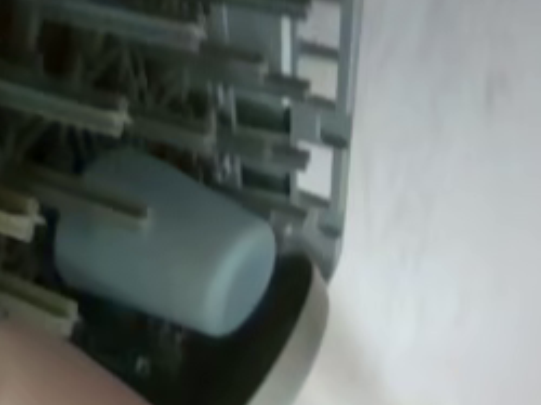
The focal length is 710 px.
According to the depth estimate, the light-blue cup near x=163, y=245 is thirty centimetres from the camera.
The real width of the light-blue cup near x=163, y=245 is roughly seven centimetres.
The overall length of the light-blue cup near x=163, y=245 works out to ten centimetres.
